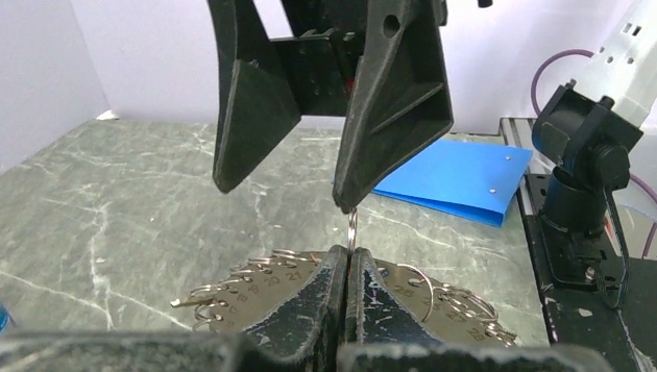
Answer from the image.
Input: Which sits further from the lens, the spot at <391, 56> or the spot at <8, 289>?
Output: spot at <8, 289>
Input: Which one's further back, the spot at <301, 158> or the spot at <649, 215>?
Output: spot at <301, 158>
Input: The spot at <112, 304> nearer to the lens than the spot at <638, 177>?
Output: yes
Input: So how far is the spot at <391, 56> from the spot at <8, 289>? I need it in cm. Just the number.
Output: 47.1
Input: what is distance of the spot at <233, 106> to the camera
I need it in cm. Just the number.
Output: 24.0
